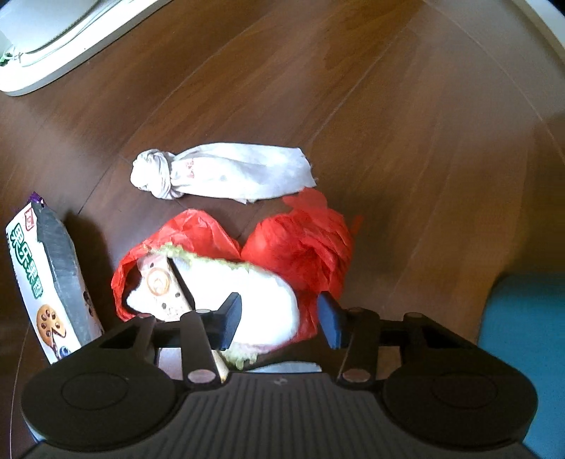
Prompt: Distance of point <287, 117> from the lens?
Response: 23.3 cm

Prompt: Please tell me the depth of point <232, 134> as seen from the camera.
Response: 22.4 cm

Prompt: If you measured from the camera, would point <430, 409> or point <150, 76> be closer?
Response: point <430, 409>

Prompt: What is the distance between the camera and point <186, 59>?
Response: 23.3 cm

